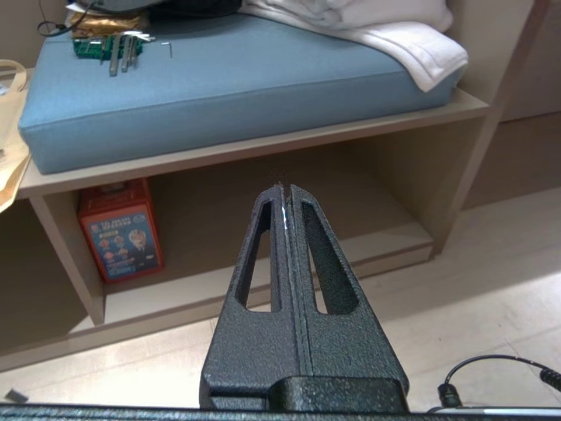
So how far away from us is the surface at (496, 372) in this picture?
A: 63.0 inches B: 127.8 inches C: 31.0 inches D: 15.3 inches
C
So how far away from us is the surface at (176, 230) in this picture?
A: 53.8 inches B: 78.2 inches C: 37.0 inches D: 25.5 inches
C
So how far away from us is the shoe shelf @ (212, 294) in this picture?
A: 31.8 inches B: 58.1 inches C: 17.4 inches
A
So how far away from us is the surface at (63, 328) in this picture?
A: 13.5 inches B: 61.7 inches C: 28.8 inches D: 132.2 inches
C
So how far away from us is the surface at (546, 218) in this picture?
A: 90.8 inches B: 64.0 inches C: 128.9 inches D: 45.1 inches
D
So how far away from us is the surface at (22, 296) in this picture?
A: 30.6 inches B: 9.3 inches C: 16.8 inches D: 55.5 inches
A
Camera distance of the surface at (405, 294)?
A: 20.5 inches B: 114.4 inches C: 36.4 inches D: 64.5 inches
C
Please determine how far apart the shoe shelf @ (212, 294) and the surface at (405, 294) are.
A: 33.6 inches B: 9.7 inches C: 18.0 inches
C
